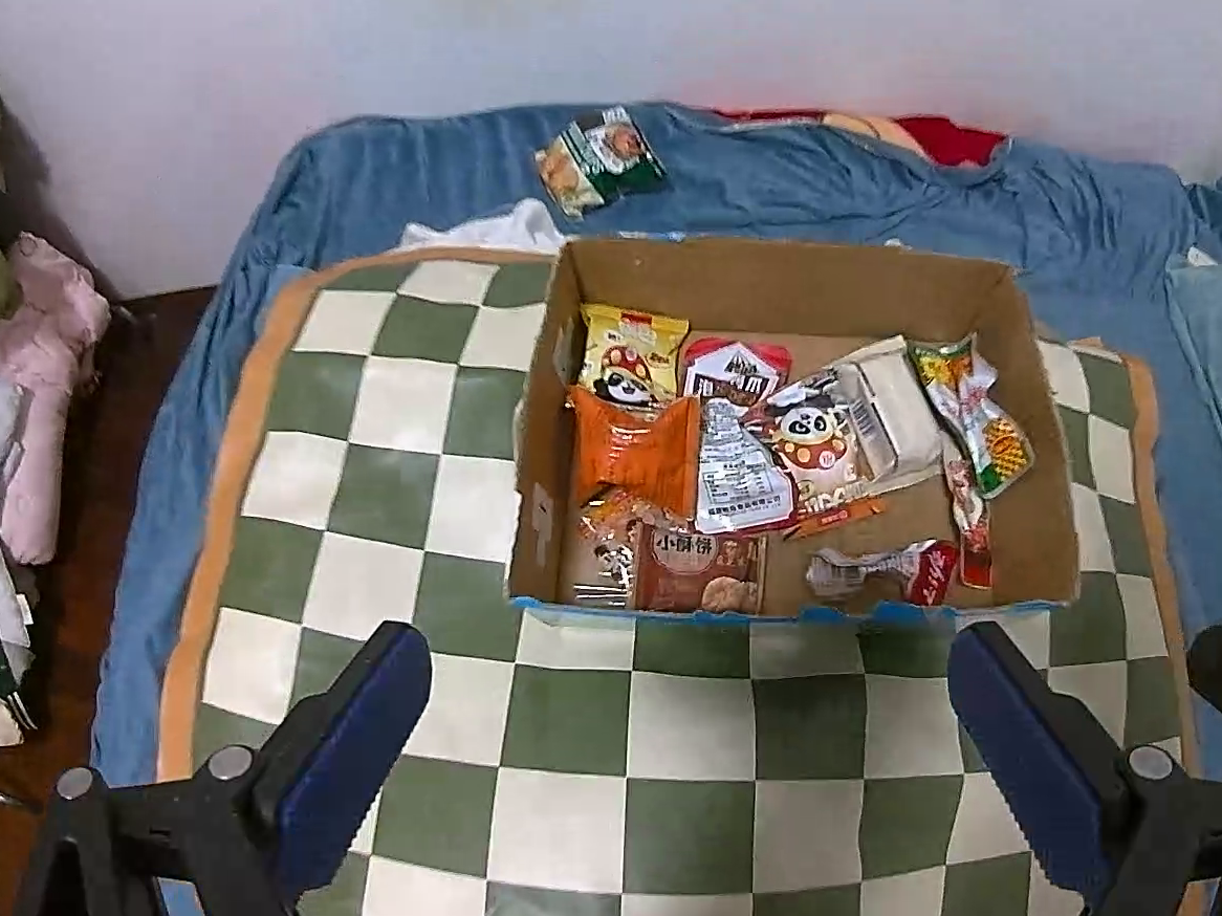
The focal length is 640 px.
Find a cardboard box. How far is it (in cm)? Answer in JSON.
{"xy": [824, 302], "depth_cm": 47.8}
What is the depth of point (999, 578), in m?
0.421
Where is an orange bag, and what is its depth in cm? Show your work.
Pixel: (626, 449)
Opposite edges: (576, 445), (697, 459)
Apparent size = √((697 - 576)² + (459 - 445)²) = 122 px
Actual size ≈ 8.3 cm
Depth = focal length × actual size / apparent size = 640 × 8.3 / 122 = 43.5 cm
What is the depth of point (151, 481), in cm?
64.5
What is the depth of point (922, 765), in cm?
38.4
